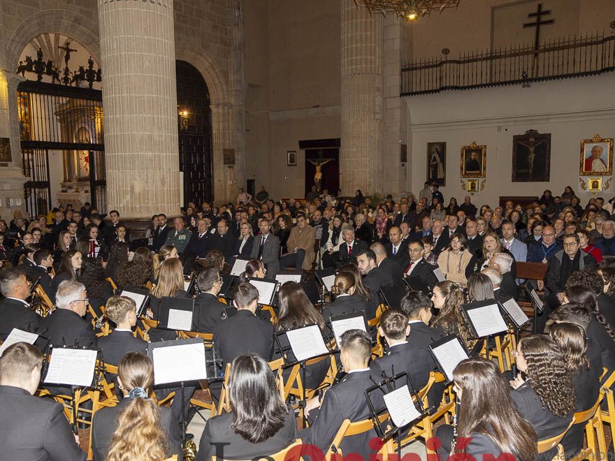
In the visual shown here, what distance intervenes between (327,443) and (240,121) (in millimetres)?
20110

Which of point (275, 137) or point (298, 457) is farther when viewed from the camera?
point (275, 137)

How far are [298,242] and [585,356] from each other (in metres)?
7.50

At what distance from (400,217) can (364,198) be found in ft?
14.7

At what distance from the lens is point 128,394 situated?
9.27 ft

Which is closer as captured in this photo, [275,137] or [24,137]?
[24,137]

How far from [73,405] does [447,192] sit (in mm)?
17720

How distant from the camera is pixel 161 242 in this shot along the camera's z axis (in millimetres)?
10324

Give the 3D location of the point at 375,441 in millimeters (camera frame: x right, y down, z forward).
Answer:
(440, 1370, 3358)

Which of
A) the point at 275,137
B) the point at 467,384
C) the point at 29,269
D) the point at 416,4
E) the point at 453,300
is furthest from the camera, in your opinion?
the point at 275,137

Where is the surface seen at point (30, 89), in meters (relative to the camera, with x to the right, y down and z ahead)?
(-8.81, -4.50, 15.86)

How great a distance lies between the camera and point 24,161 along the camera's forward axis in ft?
55.1

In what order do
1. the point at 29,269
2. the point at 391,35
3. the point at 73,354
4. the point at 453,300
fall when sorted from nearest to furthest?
the point at 73,354 → the point at 453,300 → the point at 29,269 → the point at 391,35

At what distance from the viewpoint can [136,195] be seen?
10.3m

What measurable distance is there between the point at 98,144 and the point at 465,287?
1524 centimetres

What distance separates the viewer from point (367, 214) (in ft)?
43.3

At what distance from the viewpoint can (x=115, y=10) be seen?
9.88m

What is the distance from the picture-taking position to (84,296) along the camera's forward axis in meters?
4.65

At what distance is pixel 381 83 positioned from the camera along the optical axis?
18.1 meters

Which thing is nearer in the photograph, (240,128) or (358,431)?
(358,431)

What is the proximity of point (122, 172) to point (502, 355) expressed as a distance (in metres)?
7.80

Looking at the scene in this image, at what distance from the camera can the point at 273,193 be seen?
25.1 metres

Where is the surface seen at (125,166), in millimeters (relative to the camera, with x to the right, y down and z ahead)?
(-3680, -1291, 10170)
